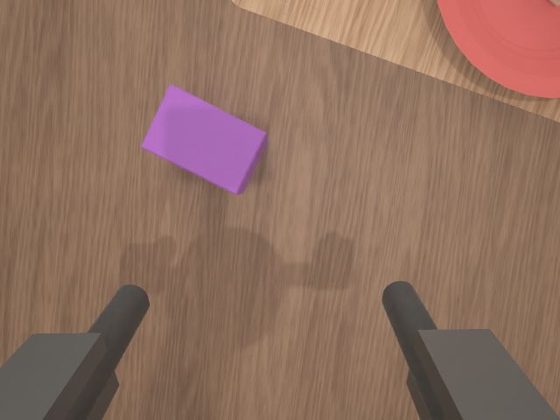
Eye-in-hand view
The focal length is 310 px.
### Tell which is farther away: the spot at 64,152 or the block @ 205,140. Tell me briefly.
The spot at 64,152, I'd say.

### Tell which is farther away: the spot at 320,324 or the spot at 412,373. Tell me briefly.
The spot at 320,324, I'd say.

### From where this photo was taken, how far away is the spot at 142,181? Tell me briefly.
Roughly 9.1 in.

